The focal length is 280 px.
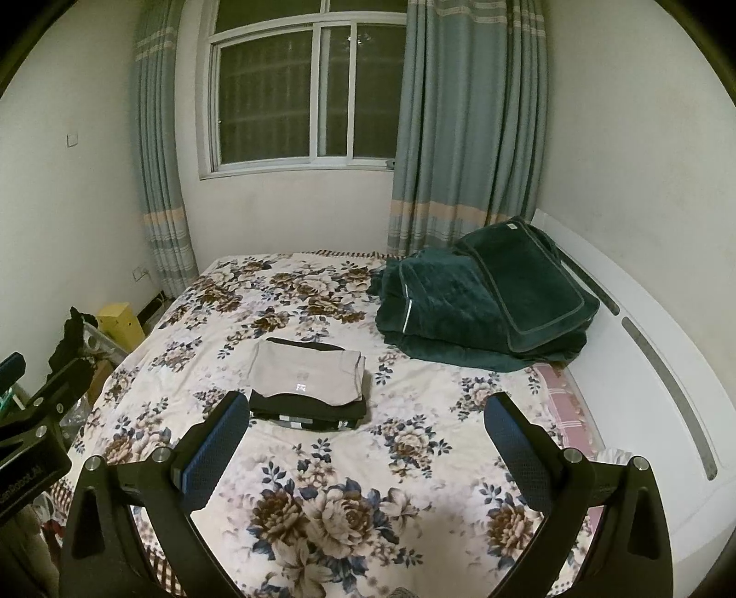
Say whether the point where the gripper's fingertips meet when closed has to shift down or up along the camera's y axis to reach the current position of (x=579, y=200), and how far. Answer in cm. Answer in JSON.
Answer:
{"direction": "up", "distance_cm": 56.2}

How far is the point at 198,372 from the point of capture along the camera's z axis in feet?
2.783

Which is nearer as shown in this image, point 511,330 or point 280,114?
point 511,330

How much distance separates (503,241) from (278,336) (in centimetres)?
101.8

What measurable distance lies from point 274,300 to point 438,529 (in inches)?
42.36

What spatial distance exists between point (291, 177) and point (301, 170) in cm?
8.3

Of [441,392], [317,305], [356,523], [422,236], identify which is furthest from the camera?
[422,236]

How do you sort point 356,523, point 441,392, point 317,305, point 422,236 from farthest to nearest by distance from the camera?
point 422,236 → point 317,305 → point 441,392 → point 356,523

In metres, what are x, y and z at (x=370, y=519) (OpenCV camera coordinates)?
(0.010, 0.487, 0.535)

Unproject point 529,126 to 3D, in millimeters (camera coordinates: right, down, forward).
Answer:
(932, -1053, 1159)

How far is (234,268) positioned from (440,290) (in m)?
1.115

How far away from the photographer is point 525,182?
136.1cm

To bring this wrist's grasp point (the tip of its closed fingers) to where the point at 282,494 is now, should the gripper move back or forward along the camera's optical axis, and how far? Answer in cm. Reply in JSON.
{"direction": "forward", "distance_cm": 43.7}

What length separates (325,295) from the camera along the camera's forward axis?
1261 millimetres

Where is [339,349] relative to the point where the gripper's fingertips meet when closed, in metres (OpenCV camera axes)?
(-0.081, 0.076, 0.703)

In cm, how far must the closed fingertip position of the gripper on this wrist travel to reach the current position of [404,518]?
61.6

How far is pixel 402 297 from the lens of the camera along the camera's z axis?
1034mm

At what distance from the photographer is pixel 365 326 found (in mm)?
1106

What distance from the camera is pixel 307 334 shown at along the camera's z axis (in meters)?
1.052

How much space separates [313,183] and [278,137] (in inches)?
17.84

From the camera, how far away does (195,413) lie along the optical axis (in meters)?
0.717

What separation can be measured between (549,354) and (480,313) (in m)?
0.344

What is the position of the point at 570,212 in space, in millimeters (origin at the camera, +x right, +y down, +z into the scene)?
(1006, -489, 1068)

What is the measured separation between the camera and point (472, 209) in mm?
1530

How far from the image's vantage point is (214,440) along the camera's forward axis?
0.084 metres

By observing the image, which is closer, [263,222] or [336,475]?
[336,475]

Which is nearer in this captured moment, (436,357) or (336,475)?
(336,475)
